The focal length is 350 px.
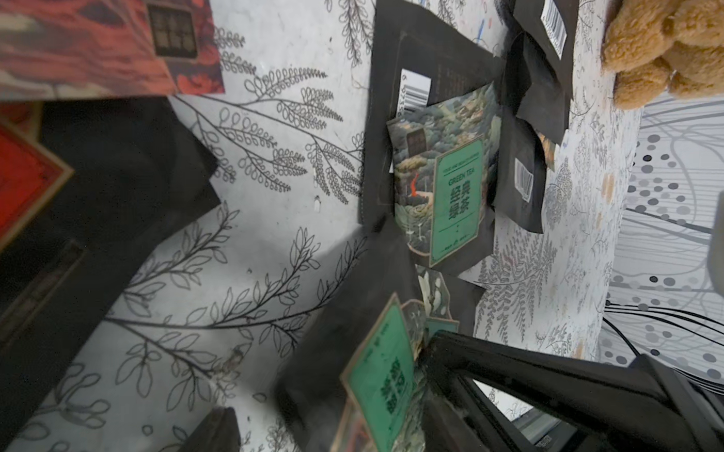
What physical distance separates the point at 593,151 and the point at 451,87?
307mm

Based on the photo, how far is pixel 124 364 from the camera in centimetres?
7.4

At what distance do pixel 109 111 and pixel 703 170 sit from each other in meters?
0.790

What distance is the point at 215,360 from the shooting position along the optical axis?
9.2cm

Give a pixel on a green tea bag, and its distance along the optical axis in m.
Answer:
(378,393), 0.125 m

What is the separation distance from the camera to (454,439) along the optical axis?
0.080m

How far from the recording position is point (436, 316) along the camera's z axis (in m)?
0.165

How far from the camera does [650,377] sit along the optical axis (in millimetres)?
150

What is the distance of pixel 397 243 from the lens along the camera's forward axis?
0.134 meters

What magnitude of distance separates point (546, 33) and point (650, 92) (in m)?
0.290

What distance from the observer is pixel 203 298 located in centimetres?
8.7

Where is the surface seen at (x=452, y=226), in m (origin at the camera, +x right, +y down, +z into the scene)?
(0.039, 0.000, 0.162)

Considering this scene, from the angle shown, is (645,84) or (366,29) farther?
(645,84)

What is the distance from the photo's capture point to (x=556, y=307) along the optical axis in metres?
0.367

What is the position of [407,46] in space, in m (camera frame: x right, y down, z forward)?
(0.016, -0.063, 0.133)

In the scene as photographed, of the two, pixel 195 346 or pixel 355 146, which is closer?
pixel 195 346

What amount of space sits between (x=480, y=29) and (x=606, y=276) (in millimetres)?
501

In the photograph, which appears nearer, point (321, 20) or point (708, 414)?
point (321, 20)
